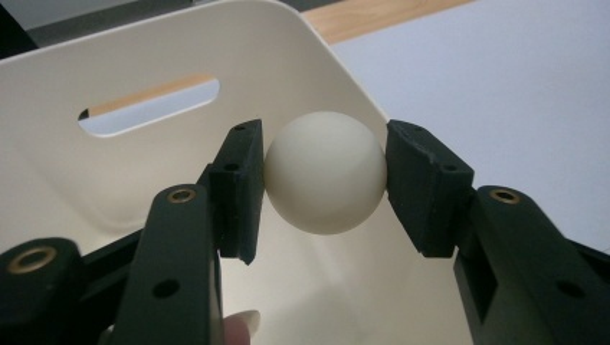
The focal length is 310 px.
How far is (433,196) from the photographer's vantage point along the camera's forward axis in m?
0.082

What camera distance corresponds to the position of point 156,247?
0.198 feet

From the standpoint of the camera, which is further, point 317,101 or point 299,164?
point 317,101

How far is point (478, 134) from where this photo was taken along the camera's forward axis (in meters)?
0.293

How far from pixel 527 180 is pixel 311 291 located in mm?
207

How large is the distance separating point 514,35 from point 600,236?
24.7 centimetres

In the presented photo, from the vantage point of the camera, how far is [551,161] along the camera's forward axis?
10.88 inches

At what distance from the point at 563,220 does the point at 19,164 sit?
379mm

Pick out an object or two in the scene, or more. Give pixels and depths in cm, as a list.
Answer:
- bin [87,178]: 20.8 cm

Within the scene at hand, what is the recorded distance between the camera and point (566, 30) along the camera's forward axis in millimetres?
367

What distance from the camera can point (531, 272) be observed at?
0.180 feet

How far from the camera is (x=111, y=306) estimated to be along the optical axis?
66 mm

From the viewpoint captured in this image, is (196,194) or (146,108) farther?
(146,108)

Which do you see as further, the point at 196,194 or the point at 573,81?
the point at 573,81

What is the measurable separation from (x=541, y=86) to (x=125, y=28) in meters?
0.376

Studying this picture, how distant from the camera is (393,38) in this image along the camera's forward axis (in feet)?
1.210

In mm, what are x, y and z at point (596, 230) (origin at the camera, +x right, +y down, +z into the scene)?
(229, 46, 243)

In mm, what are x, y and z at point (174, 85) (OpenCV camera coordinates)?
(-134, -90, 320)
